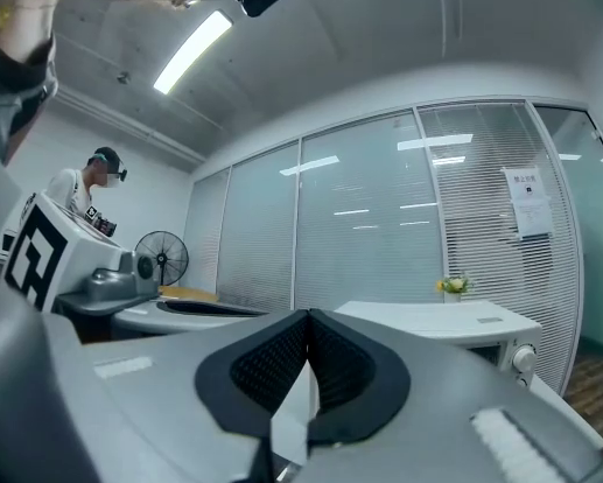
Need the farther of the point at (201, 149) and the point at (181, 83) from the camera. point at (201, 149)
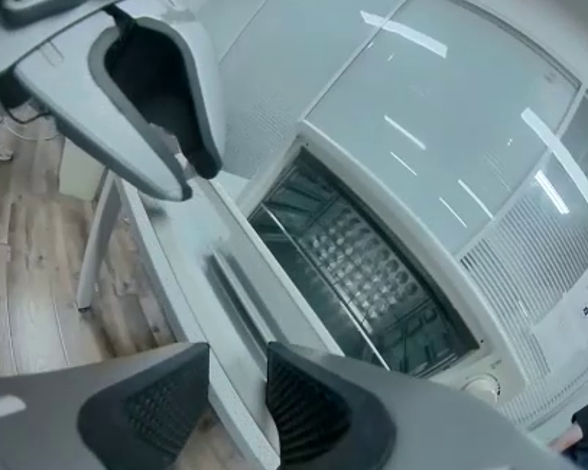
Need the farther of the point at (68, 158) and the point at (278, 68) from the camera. point at (278, 68)
